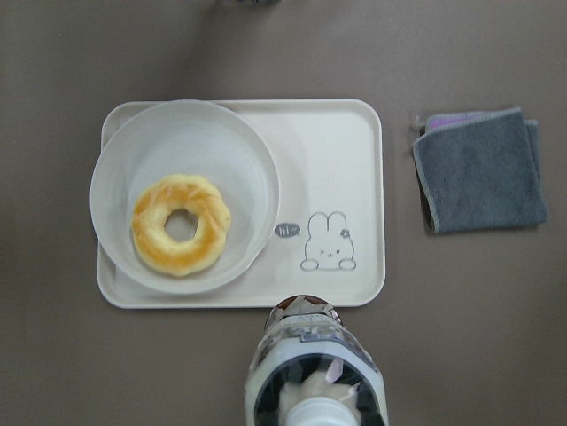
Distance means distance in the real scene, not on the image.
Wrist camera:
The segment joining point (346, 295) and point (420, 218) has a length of 117 mm.
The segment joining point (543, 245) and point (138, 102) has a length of 477 mm.
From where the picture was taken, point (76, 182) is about 461 mm away.
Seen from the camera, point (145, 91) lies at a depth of 468 mm.
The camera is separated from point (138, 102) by 466 mm.
